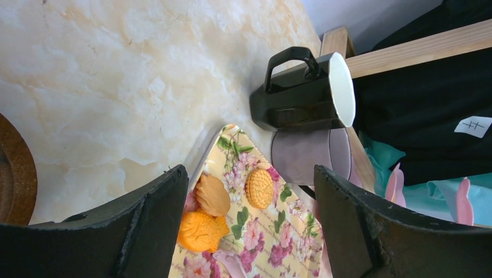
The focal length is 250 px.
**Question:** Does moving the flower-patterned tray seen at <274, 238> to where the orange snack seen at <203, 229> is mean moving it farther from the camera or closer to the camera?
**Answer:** Closer.

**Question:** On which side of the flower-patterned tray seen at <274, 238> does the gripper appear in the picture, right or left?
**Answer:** Left.

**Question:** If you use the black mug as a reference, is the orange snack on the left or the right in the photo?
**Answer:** Left.

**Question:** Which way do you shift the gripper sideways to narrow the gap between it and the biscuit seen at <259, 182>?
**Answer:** Right.

